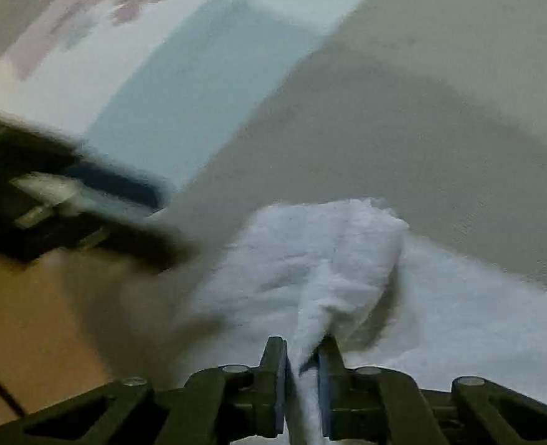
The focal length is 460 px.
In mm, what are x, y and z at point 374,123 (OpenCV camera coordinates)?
(67, -67, 304)

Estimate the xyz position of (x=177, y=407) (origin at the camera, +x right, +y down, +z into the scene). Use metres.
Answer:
(-0.019, 0.035, 0.084)

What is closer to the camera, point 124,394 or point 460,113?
point 124,394

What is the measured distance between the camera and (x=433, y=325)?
0.206 m

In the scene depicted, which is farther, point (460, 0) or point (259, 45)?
point (259, 45)

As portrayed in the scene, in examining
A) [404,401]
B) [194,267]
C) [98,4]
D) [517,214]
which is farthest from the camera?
[98,4]

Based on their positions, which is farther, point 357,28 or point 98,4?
point 98,4

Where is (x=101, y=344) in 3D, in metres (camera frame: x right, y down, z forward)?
(-0.129, 0.089, 0.322)

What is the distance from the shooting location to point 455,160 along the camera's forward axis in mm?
267

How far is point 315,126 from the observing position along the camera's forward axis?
12.76 inches

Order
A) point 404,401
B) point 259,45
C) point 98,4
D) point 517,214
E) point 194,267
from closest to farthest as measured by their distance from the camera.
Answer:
point 404,401, point 517,214, point 194,267, point 259,45, point 98,4

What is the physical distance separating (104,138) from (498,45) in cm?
35.7

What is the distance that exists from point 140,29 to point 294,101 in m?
0.276

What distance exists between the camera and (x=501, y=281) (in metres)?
0.224

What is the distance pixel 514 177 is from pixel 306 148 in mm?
140

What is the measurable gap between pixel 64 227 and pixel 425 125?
0.729 feet

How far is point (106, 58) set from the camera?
50.9cm

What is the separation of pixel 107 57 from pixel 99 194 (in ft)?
1.035

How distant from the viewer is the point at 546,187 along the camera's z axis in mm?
235

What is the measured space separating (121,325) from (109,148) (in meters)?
0.181

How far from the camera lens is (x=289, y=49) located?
1.222 feet

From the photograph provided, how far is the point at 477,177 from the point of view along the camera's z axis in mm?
257

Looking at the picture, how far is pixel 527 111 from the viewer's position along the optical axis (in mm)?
259
